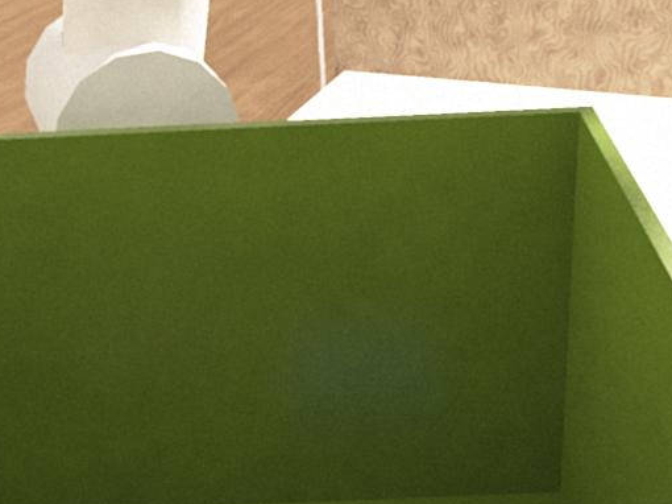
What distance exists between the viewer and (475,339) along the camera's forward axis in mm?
595

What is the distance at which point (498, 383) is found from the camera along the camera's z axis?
60.7 centimetres

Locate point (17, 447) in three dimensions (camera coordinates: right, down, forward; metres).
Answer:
(-0.168, 0.103, 0.622)

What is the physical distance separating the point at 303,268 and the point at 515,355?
4.64 inches

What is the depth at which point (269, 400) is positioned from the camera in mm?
610

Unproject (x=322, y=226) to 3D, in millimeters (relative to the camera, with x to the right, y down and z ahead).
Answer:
(-7, -12, 565)

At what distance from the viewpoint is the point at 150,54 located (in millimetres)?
611

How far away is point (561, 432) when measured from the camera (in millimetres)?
621

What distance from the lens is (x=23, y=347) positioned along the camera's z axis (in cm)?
59.4

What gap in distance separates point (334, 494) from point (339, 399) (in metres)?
0.061

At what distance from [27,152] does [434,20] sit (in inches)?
29.42

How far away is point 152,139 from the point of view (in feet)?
1.784

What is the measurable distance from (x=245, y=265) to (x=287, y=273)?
21 millimetres

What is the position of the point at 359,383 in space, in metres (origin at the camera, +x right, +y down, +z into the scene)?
(0.012, 0.067, 0.606)

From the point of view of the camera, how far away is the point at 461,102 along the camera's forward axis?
1.188 m

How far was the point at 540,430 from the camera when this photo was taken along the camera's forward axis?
62.1cm

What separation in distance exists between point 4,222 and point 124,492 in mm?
168

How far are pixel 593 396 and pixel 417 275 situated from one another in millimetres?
102
